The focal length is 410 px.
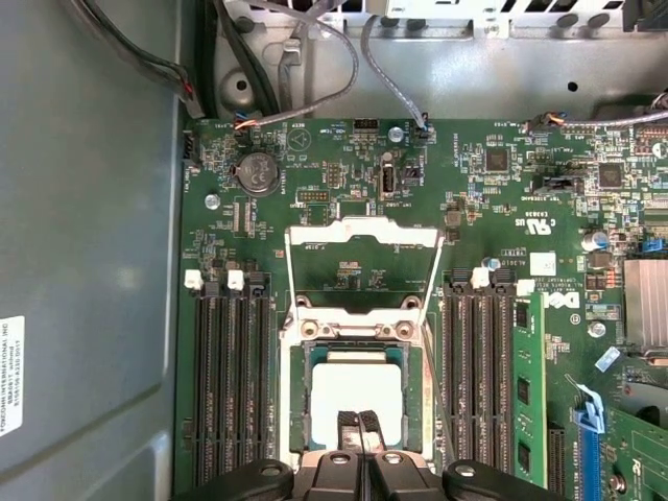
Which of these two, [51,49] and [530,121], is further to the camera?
[530,121]

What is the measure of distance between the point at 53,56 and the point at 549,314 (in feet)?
0.746

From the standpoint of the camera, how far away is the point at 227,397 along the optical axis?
0.670 feet

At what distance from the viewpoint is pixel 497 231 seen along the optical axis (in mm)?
209

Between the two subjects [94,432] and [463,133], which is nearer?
[94,432]

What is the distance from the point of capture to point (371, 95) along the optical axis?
9.05 inches

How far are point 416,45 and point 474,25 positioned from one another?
33 mm

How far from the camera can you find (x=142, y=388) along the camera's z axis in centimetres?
17.8

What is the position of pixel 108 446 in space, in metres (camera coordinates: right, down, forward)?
(-0.084, 0.071, 0.151)

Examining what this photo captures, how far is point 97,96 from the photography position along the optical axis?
5.67 inches

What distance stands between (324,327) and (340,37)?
0.454 ft

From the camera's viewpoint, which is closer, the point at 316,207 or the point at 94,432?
the point at 94,432

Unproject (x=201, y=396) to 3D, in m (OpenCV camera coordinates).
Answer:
(-0.065, 0.069, 0.203)

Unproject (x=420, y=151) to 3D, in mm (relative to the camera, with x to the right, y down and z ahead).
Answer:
(44, -53, 213)

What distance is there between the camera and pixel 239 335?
20.5 cm

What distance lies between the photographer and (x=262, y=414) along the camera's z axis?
202 mm

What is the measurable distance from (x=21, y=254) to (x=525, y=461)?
0.208 meters

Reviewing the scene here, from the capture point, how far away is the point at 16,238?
0.108m

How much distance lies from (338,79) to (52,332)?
18.6 centimetres

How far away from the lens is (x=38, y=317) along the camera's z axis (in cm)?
11.6

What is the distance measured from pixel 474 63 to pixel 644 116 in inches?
3.50

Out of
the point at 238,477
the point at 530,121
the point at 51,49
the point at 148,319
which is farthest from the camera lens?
the point at 530,121

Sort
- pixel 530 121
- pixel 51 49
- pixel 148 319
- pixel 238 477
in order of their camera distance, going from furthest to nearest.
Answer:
pixel 530 121 → pixel 148 319 → pixel 51 49 → pixel 238 477
